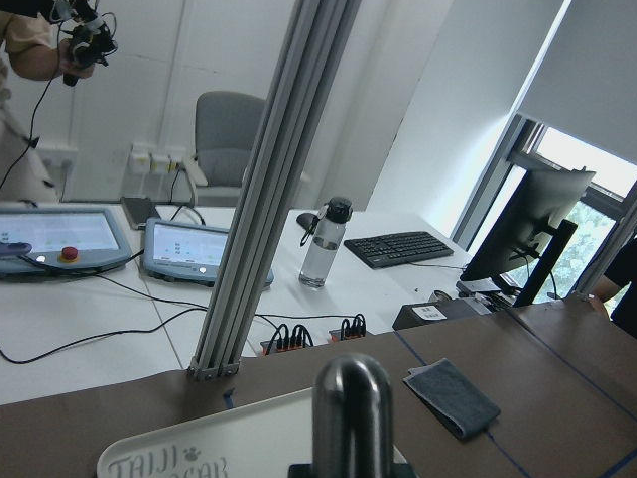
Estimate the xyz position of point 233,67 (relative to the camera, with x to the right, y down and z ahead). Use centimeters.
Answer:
(-44.3, -89.4, 244.3)

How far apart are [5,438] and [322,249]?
29.74 inches

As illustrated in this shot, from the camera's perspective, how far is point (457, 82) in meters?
2.578

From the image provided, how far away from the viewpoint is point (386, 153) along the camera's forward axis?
2.451 m

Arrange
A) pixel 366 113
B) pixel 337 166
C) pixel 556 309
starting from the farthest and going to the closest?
pixel 337 166 → pixel 366 113 → pixel 556 309

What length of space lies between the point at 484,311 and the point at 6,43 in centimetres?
138.0

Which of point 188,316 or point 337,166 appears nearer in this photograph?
point 188,316

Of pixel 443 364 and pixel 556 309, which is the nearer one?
pixel 443 364

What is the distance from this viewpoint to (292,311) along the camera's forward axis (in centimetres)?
108.9

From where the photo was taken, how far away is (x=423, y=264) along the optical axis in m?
1.553

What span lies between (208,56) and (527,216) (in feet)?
5.797

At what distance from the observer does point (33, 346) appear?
2.329ft

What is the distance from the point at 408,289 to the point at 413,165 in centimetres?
147.9

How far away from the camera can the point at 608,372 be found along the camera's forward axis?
3.776 feet

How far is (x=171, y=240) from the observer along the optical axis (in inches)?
40.97

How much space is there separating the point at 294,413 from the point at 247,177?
348mm

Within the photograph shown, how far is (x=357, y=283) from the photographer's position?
1.299 m

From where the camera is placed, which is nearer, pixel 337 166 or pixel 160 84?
pixel 160 84

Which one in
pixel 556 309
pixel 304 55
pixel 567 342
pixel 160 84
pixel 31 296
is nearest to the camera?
pixel 304 55

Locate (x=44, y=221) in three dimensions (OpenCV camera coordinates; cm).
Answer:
(-56.5, -3.6, 96.7)

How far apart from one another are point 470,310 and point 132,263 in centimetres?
83.7

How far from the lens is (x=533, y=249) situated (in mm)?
1362

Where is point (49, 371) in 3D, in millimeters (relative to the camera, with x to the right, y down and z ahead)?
(-388, 191, 675)
